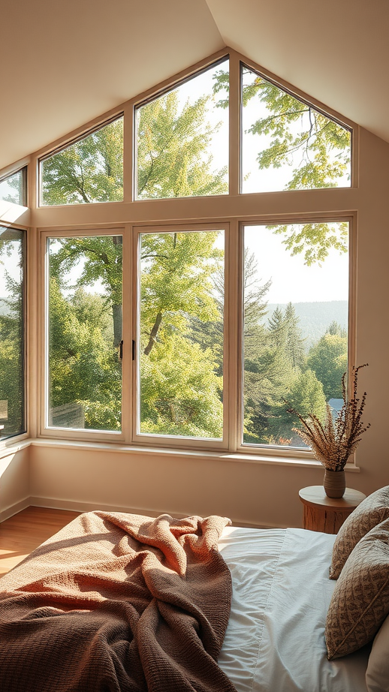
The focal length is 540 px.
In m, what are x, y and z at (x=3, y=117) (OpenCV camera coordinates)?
(-1.28, -1.53, 3.61)

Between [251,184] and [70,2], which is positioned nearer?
[70,2]

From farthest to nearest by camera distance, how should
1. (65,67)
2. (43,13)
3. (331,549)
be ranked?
(65,67) → (43,13) → (331,549)

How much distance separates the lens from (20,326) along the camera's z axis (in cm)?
456

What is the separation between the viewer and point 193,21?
11.8 feet

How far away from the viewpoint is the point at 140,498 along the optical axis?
4268mm

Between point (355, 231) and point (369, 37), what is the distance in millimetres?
1470

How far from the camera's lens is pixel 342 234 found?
389 centimetres

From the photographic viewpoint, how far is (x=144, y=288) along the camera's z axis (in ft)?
14.3

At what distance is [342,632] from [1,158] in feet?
12.6

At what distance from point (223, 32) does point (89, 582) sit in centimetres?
361

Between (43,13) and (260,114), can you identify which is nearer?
(43,13)

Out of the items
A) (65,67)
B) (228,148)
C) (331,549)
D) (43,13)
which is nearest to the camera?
(331,549)

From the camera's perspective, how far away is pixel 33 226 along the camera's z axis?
454 cm

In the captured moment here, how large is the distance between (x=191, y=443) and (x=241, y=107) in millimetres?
2594

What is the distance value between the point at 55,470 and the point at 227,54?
3.56 meters

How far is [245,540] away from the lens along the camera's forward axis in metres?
2.53

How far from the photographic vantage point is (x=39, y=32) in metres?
3.04

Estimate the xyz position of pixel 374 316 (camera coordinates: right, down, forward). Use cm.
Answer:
(123, -20, 370)

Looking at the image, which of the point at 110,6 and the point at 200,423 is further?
the point at 200,423

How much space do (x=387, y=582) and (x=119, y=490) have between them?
3030 mm

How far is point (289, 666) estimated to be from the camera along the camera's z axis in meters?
1.60

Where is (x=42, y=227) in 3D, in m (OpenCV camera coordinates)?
(-1.27, -0.99, 4.52)
